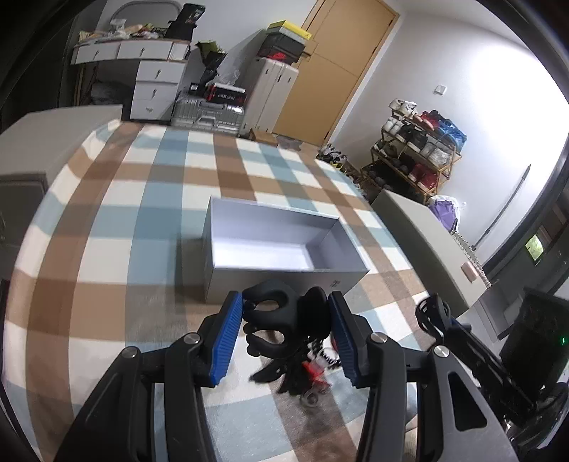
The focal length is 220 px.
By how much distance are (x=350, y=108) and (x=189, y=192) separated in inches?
98.75

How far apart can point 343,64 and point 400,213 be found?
215.6 cm

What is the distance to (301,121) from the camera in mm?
2137

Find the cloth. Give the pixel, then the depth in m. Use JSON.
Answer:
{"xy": [149, 213], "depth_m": 0.252}

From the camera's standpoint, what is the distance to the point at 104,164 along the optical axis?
0.893 ft

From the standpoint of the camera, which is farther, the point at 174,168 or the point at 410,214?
the point at 410,214

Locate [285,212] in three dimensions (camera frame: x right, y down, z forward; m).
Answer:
(0.000, -0.038, 0.272)

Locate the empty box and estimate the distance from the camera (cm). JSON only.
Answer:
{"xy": [285, 245], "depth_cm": 31.4}

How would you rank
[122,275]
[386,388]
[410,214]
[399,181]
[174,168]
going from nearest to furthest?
1. [386,388]
2. [122,275]
3. [174,168]
4. [410,214]
5. [399,181]

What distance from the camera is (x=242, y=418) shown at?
5.54 inches

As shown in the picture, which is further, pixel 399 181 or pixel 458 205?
pixel 399 181

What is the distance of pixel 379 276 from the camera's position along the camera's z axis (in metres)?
0.36

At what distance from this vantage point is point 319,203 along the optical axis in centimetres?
45.6

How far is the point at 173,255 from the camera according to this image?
22.8 centimetres

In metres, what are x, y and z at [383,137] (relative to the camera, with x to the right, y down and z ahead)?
(0.843, -0.911, 1.587)

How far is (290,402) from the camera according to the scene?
6.56 inches

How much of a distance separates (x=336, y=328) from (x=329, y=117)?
2607 millimetres

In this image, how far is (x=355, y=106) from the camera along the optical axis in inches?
82.38

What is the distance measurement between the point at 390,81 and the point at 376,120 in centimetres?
50.0
